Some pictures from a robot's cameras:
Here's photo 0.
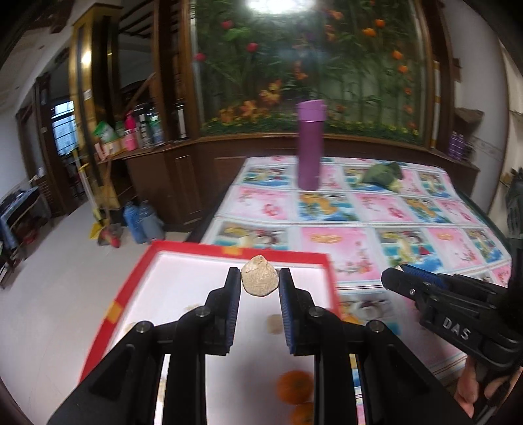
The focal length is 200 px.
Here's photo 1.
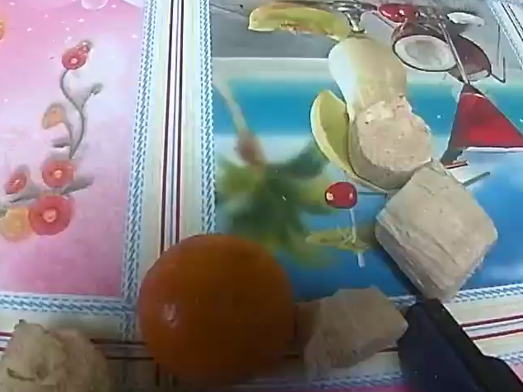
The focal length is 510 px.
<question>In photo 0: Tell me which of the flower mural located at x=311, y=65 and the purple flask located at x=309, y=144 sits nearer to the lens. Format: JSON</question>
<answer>{"answer": "purple flask"}</answer>
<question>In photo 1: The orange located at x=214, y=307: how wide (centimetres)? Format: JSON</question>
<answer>{"answer_cm": 3.1}</answer>
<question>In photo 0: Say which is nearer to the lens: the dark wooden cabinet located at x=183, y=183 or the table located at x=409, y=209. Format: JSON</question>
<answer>{"answer": "table"}</answer>
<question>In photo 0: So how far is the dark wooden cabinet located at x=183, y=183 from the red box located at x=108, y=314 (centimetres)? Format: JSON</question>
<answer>{"answer_cm": 140.1}</answer>
